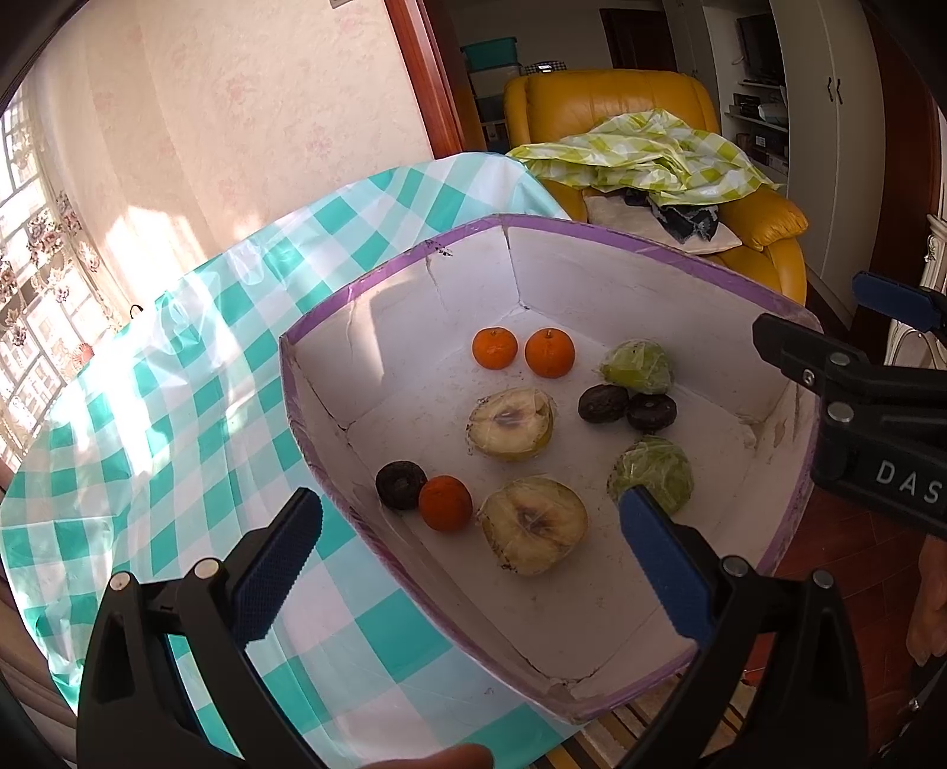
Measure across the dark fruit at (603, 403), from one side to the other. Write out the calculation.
Actual size ≈ 2.9 cm
Edges: (603, 384), (603, 423)
Size in the image = 423 − 384 = 39 px
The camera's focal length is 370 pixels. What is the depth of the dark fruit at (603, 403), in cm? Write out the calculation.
Distance from the camera = focal length × actual size / size in the image = 370 × 2.9 / 39 = 27.5 cm
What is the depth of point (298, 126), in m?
0.63
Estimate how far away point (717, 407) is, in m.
0.25
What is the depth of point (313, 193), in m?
0.77
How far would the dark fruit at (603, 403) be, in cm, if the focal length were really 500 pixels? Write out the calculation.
Distance from the camera = focal length × actual size / size in the image = 500 × 2.9 / 39 = 37.2 cm
